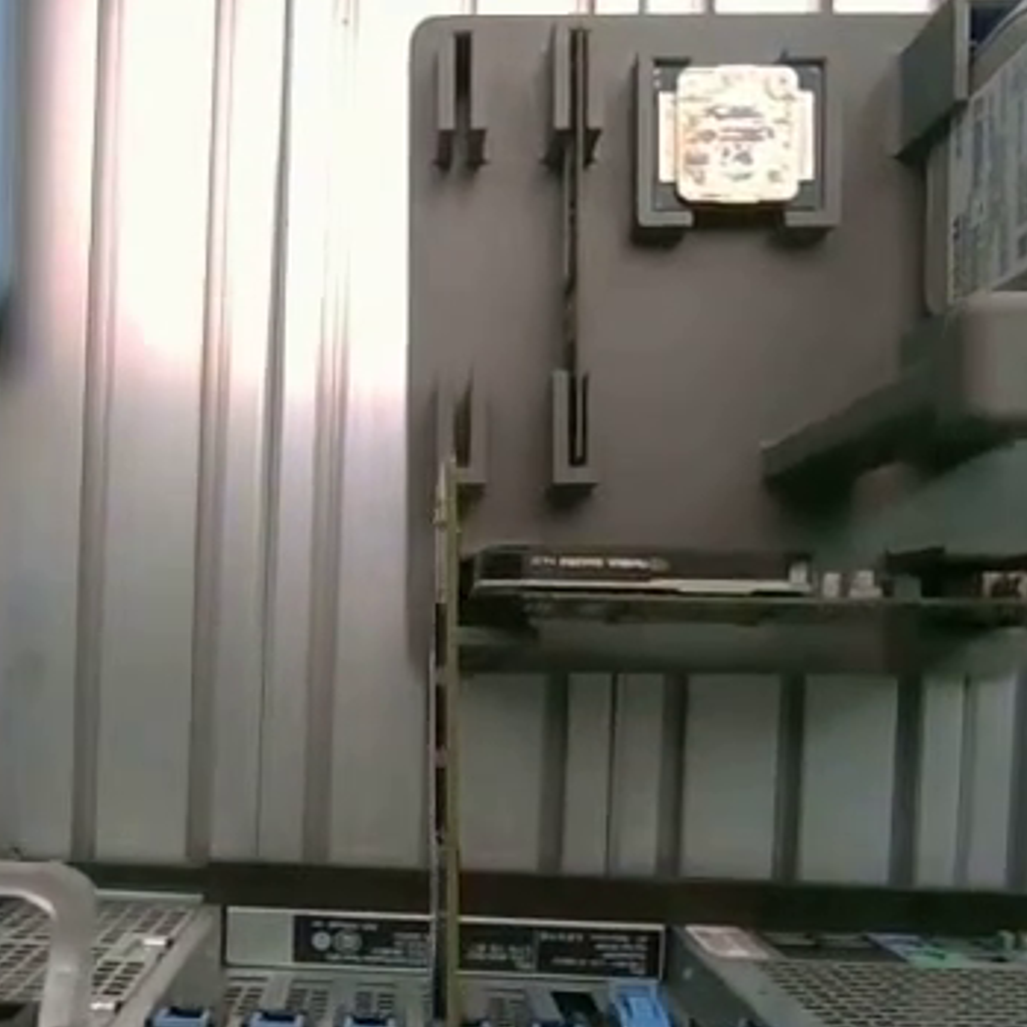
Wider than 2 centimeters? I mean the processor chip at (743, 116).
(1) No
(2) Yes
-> 2
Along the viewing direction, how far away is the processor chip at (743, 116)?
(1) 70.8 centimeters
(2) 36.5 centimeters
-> 2
